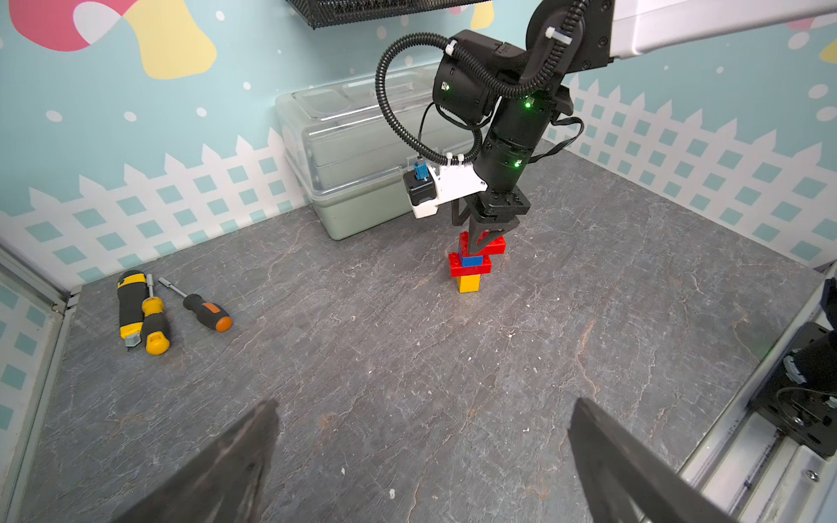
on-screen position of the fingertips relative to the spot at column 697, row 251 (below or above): below
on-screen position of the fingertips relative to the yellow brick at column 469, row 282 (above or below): below
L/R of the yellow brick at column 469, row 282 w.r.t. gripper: right
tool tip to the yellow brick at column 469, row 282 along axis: 33.8 cm
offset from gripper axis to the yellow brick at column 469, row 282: right: 7.7 cm, down: 16.3 cm
